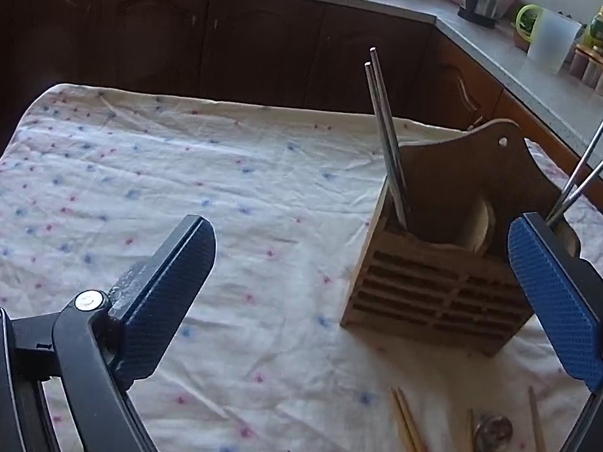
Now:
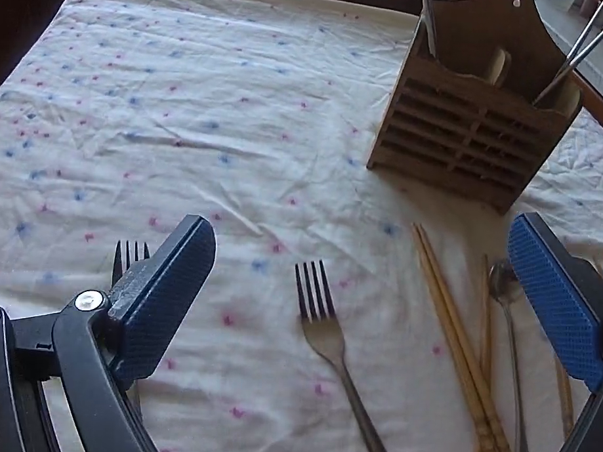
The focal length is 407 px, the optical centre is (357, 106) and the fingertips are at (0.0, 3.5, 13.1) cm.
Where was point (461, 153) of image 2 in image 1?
[441, 313]
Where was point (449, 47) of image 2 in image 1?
[424, 198]
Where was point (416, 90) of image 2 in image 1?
[387, 262]
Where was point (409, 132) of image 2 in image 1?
[382, 298]
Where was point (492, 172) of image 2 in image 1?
[477, 326]
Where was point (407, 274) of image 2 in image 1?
[384, 445]
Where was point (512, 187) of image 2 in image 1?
[500, 336]
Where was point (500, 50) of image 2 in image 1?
[482, 202]
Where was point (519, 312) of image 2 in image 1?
out of view
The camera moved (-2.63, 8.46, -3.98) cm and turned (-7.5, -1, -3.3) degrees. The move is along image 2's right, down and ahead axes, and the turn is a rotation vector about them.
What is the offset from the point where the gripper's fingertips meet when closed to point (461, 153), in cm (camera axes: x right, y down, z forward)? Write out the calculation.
Same point in image 1: (441, 313)
Lens distortion: too large to triangulate
Depth ≈ 33.4 cm
Right of the camera ≈ 8.8 cm
Down from the camera ≈ 3.9 cm
Offset = (right, down, depth) − fingertips = (8.8, 3.9, 33.4) − (0.0, 3.5, 13.1) = (8.8, 0.4, 20.3) cm
Between the fingers? no
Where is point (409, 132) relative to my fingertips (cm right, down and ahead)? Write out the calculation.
Same point in image 1: (382, 298)
Lens distortion: too large to triangulate
Depth ≈ 33.4 cm
Right of the camera = (x − centre x) × depth / focal length = (409 − 357) × 33.4 / 407 = 4.3 cm
Down from the camera = (y − centre y) × depth / focal length = (132 − 106) × 33.4 / 407 = 2.1 cm
Offset = (right, down, depth) − fingertips = (4.3, 2.1, 33.4) − (0.0, 3.5, 13.1) = (4.3, -1.4, 20.3) cm
Between the fingers? no
